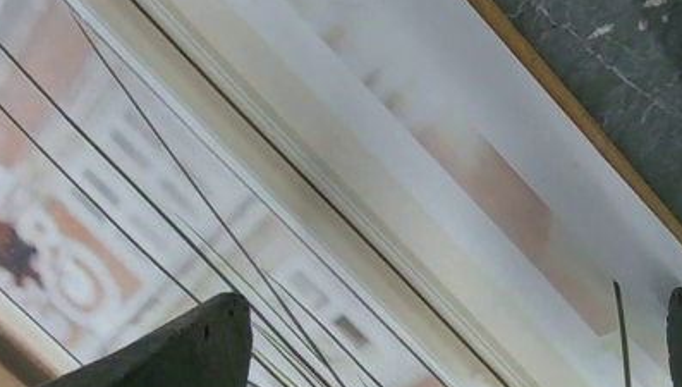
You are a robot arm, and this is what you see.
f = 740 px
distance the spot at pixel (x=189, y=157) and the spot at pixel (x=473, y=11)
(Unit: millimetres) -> My estimate is 81 millimeters.
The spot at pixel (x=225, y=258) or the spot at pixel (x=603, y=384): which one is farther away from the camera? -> Looks like the spot at pixel (x=225, y=258).
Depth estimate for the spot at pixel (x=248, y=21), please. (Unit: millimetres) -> Approximately 162 millimeters.
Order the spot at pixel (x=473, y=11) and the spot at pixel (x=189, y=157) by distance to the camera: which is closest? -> Pretty sure it's the spot at pixel (x=473, y=11).
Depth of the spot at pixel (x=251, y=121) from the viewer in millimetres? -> About 173 millimeters.
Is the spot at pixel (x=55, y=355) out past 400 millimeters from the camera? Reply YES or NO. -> NO
